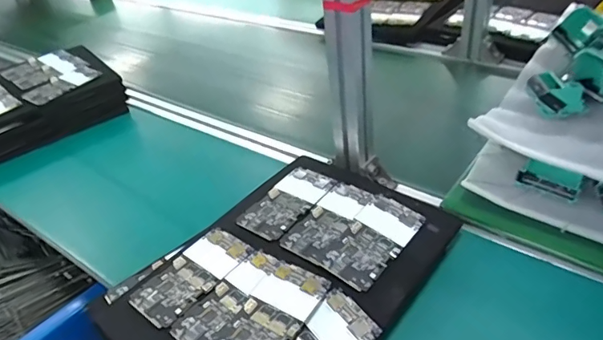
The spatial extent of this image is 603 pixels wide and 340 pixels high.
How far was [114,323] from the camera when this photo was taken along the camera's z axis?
483 mm

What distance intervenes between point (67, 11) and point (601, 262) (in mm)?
2250

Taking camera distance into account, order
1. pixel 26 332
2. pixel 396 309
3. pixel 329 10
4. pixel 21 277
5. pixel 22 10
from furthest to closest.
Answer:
1. pixel 22 10
2. pixel 21 277
3. pixel 26 332
4. pixel 329 10
5. pixel 396 309

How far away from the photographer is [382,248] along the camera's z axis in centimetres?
52.4

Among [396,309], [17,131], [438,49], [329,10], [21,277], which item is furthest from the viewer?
[438,49]

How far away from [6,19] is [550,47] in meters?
2.287

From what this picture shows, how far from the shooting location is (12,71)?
0.943 metres

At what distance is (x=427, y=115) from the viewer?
894 millimetres

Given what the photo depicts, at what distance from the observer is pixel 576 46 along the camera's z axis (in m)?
0.700

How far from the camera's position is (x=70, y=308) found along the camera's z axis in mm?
669

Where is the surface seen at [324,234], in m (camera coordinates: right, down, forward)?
(0.027, 0.076, 0.548)

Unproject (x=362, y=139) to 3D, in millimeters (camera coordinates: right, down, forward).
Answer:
(80, -40, 621)

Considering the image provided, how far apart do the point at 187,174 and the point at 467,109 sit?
0.526 m

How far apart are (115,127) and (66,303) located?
348 millimetres

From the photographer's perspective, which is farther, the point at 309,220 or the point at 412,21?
the point at 412,21

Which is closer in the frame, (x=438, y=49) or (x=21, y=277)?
(x=21, y=277)

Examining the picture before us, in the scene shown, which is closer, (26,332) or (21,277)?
(26,332)

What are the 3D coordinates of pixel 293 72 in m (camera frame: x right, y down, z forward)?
(-0.017, -0.221, 1.060)

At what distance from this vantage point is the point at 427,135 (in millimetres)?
903

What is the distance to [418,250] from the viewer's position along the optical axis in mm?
532

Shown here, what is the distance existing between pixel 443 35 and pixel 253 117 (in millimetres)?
453

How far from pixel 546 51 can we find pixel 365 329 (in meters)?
0.536

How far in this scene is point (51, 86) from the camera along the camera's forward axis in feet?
2.866
